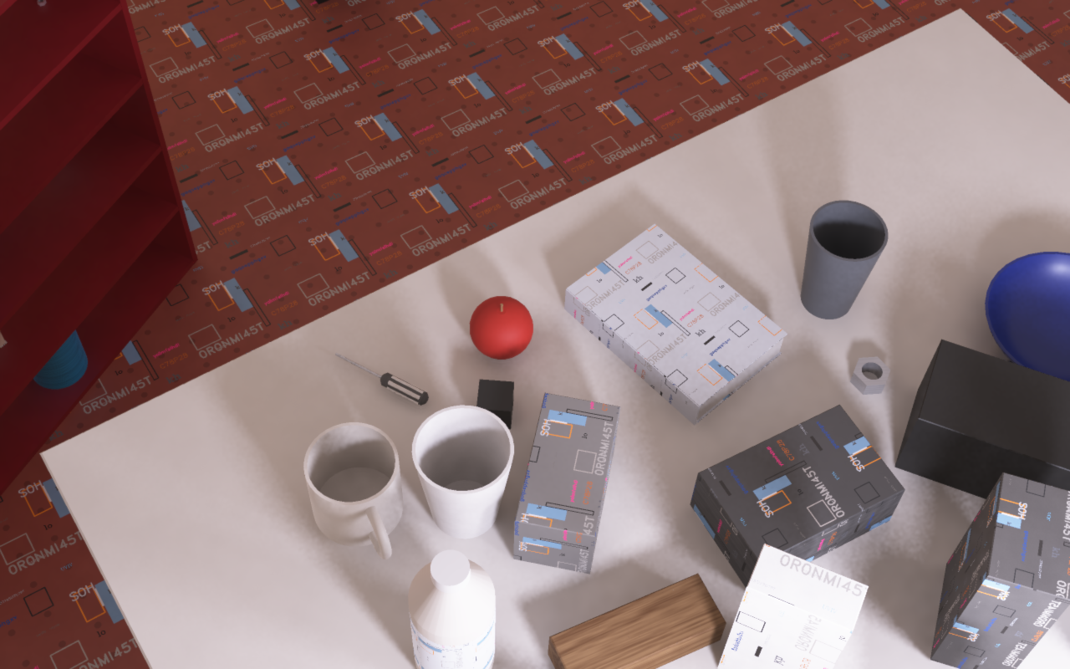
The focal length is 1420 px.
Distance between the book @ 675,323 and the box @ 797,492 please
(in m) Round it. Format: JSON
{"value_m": 0.2}

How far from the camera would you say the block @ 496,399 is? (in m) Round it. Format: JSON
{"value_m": 1.3}

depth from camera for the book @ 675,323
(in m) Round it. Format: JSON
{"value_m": 1.4}

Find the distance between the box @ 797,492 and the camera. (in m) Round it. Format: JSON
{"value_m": 1.2}

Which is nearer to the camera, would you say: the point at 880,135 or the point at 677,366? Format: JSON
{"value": "point at 677,366"}

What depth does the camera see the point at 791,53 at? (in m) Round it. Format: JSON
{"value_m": 2.6}

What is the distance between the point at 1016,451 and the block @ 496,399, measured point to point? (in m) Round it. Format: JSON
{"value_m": 0.5}

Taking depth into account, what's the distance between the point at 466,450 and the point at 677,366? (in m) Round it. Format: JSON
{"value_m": 0.2}

